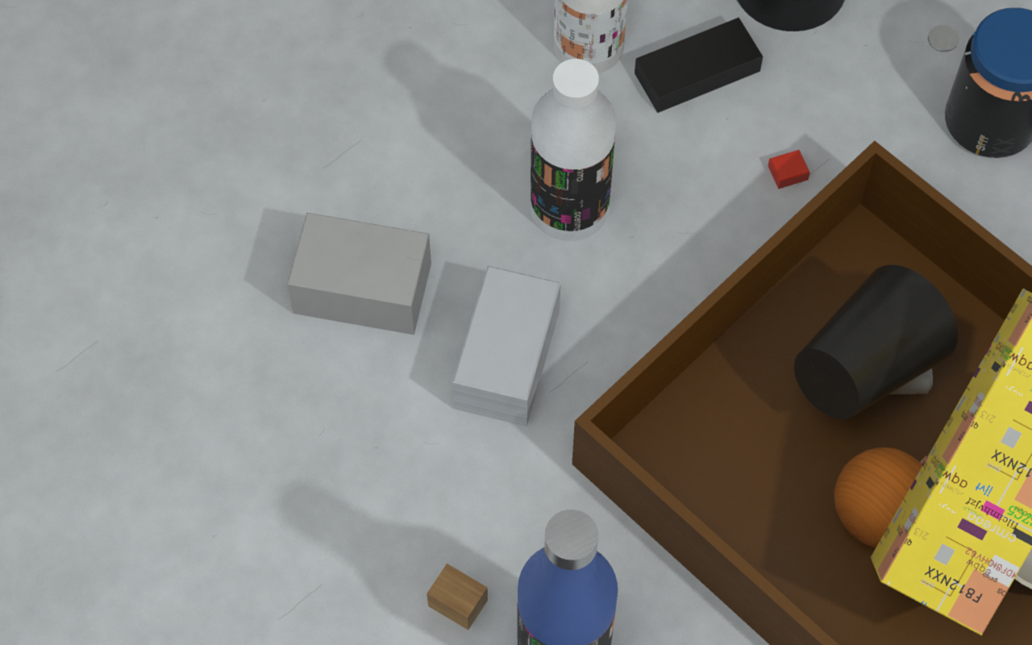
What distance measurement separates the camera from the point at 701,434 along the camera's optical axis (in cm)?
145.7

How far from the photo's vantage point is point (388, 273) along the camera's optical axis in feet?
4.796

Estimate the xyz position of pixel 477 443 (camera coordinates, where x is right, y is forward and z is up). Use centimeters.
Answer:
(-2.6, 145.7, -8.3)

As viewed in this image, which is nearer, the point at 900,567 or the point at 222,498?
the point at 900,567

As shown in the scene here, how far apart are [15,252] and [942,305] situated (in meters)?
0.653

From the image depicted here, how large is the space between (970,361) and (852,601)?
0.199 meters

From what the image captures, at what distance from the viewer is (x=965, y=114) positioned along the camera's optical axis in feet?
4.998

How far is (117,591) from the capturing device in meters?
1.410

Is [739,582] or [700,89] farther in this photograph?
[700,89]

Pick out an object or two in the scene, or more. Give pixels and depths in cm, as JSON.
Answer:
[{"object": "block", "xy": [788, 169], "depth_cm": 153.8}, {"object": "coin", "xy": [942, 38], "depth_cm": 160.1}]

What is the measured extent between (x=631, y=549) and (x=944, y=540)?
0.752 ft

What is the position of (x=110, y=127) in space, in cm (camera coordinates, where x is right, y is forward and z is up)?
(-30.0, 156.8, 14.4)

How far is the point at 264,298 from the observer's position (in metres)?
1.506

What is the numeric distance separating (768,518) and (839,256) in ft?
0.684

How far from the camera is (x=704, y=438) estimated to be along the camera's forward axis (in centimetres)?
145.6

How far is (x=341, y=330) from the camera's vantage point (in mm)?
1495

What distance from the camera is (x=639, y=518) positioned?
1.420 metres

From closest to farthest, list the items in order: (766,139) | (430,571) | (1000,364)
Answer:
(1000,364), (430,571), (766,139)
